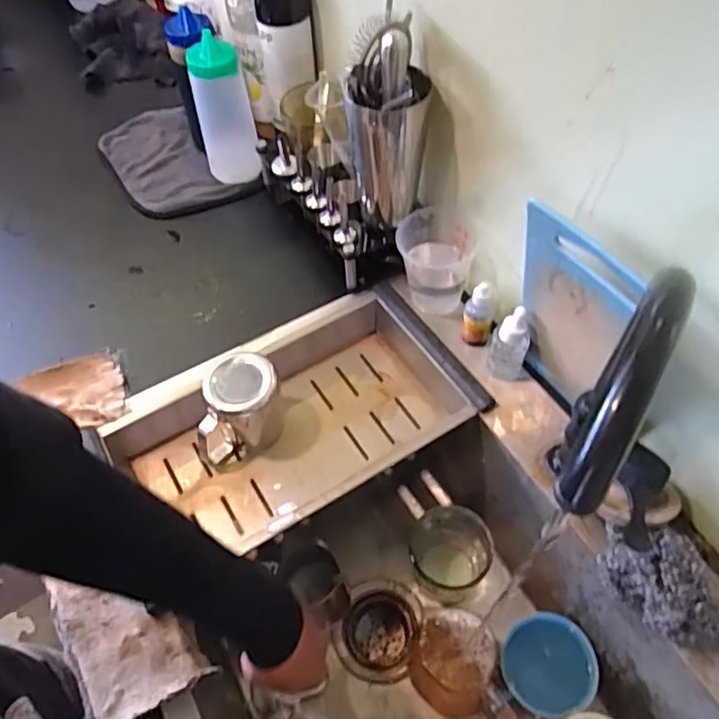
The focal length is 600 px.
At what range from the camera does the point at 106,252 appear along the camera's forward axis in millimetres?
780

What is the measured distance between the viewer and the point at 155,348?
2.229 ft

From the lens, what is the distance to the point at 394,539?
81.1 centimetres

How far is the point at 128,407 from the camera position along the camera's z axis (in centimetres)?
63.7

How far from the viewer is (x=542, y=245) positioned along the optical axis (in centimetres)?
48.2

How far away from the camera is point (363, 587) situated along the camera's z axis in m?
0.723

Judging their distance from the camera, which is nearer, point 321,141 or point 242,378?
point 242,378

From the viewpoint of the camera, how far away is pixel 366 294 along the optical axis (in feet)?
2.339

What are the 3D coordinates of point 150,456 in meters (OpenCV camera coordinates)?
(-0.223, 0.103, 0.645)

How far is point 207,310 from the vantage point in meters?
0.714

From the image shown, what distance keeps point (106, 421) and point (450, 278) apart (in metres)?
0.390

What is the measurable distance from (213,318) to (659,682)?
0.571 meters

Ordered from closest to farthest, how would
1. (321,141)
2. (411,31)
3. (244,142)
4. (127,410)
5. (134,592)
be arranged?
1. (134,592)
2. (411,31)
3. (127,410)
4. (321,141)
5. (244,142)

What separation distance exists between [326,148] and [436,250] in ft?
0.586

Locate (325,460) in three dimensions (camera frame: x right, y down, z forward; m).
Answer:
(-0.036, 0.109, 0.650)

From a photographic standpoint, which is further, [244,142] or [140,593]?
[244,142]

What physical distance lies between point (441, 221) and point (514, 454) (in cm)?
27.2

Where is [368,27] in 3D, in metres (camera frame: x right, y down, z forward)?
(0.008, -0.292, 0.530)

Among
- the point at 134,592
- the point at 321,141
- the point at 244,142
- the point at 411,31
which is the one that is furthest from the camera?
the point at 244,142

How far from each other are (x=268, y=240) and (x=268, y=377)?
0.243 m

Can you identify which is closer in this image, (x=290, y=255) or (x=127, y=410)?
(x=127, y=410)

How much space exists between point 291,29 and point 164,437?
1.648 ft

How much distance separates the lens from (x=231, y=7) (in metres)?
0.758
